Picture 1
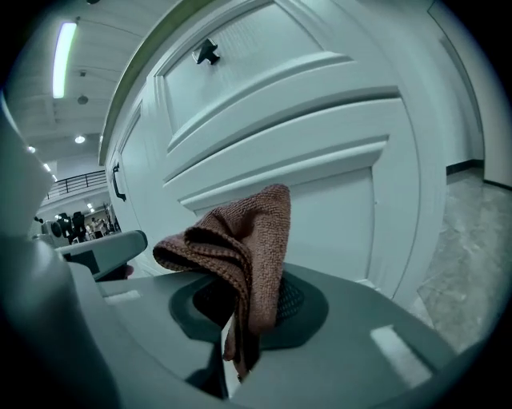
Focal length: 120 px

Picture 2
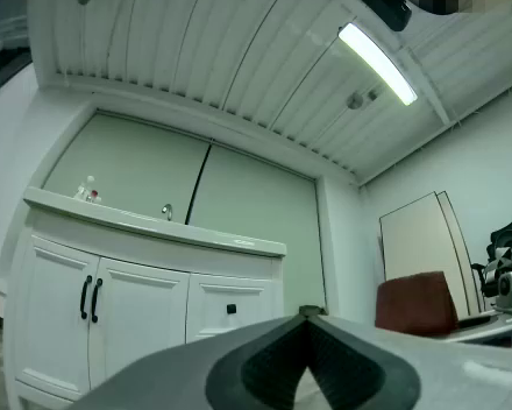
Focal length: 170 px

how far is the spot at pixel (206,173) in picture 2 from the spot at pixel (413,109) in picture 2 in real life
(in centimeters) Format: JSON {"result_cm": 291.9}
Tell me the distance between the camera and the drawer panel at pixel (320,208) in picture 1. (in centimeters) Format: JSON {"result_cm": 9.5}
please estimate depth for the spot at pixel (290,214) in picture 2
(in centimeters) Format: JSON {"result_cm": 233.8}
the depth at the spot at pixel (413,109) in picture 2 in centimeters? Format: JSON {"result_cm": 168.0}
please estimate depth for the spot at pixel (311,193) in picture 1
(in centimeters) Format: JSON {"result_cm": 9.5}
